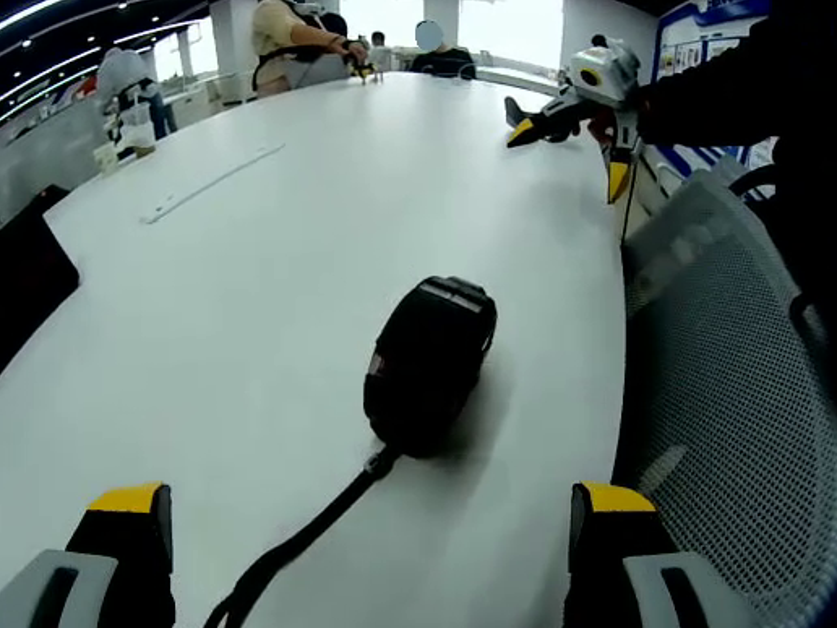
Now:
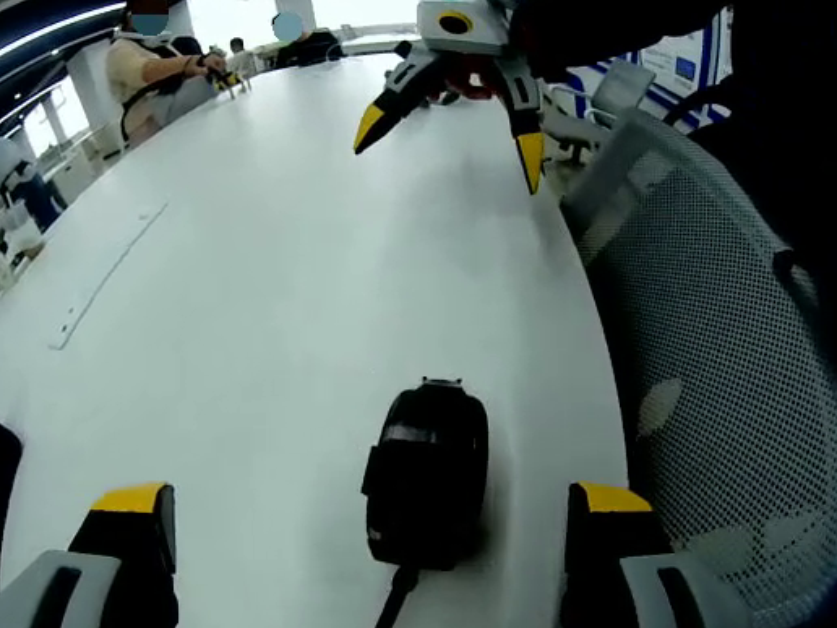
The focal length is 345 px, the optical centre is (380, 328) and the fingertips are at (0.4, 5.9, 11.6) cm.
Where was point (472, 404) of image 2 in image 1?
[488, 302]
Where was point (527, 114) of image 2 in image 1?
[623, 152]
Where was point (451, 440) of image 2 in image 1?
[465, 313]
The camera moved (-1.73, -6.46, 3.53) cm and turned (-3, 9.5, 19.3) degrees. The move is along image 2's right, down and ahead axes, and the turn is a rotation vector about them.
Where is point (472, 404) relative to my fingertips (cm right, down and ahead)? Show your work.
Same point in image 1: (488, 302)
Lens distortion: small
With the camera's turn undone = (488, 302) rotated by (3, -9.5, -19.3) degrees = (412, 261)
Disparity in y = 261 − 404 = -143 px
Pixels from centre = 261 − 328 = -67 px
Depth = (focal length × move down − pixels from centre × move ahead) ÷ disparity = (345 × (-6.46) − (-67) × 3.53) ÷ (-143) = (-2228.7 − (-236.51)) ÷ (-143) = -1992.19 ÷ (-143) = 13.9 cm
Right of the camera ≈ 3.9 cm
Down from the camera ≈ 3.2 cm
From the fingertips = (right, down, depth) − fingertips = (3.9, 3.2, 13.9) − (0.4, 5.9, 11.6) = (3.5, -2.7, 2.3) cm
Between the fingers? no
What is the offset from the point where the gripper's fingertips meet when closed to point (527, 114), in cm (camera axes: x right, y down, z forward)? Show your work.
Same point in image 1: (623, 152)
Lens distortion: too large to triangulate
Estimated depth ≈ 21.1 cm
Right of the camera ≈ 11.4 cm
Down from the camera ≈ -16.6 cm
From the fingertips = (right, down, depth) − fingertips = (11.4, -16.6, 21.1) − (0.4, 5.9, 11.6) = (11.0, -22.5, 9.5) cm
Between the fingers? no
